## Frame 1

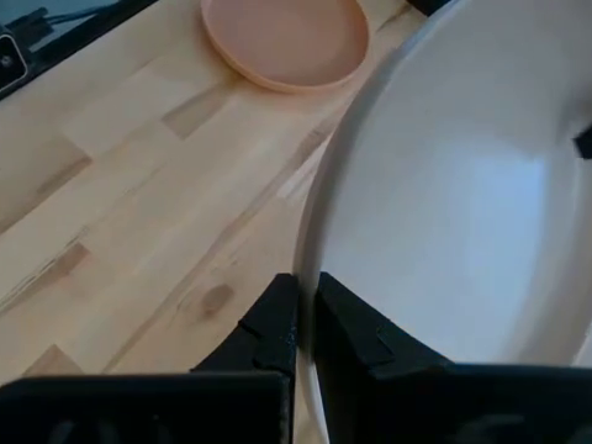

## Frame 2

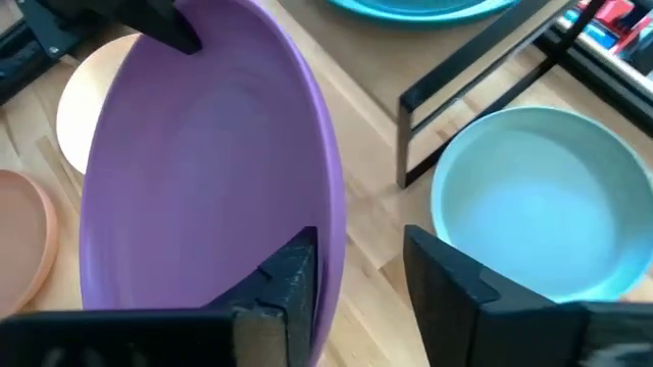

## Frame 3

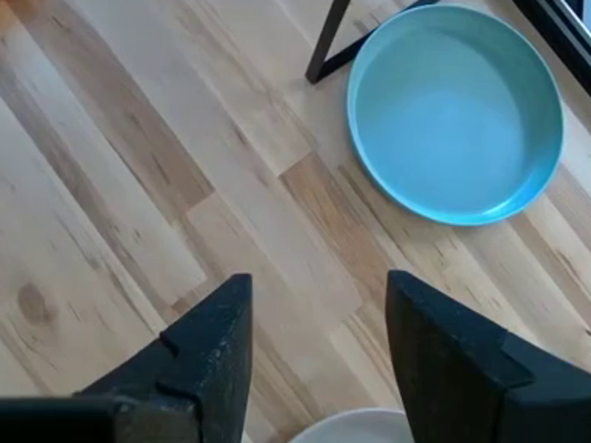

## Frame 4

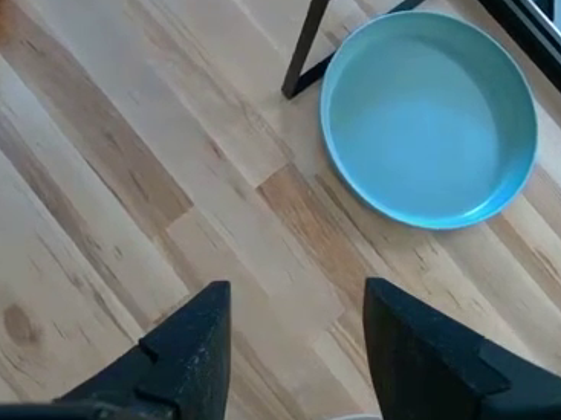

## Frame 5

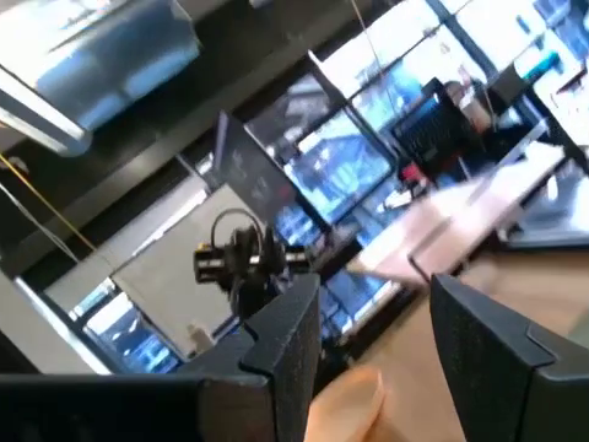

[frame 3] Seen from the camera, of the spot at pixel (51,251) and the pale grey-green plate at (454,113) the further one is the pale grey-green plate at (454,113).
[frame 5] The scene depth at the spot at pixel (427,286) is 14.7 inches.
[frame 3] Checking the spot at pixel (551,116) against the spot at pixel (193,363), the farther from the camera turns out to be the spot at pixel (551,116).
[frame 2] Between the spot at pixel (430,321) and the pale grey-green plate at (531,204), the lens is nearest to the spot at pixel (430,321).
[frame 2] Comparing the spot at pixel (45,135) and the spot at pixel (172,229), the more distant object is the spot at pixel (45,135).
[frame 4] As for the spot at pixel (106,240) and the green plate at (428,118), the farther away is the green plate at (428,118).
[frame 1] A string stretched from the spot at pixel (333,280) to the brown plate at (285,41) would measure 15.7 inches.
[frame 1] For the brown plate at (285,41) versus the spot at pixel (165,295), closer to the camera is the spot at pixel (165,295).
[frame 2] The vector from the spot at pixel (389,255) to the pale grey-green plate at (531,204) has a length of 5.5 inches.
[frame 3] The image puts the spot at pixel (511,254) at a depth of 16.4 inches.
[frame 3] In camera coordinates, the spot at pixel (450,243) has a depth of 16.1 inches.
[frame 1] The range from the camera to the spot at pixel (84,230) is 12.1 inches.
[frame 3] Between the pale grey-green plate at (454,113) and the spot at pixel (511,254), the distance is 5.0 inches.
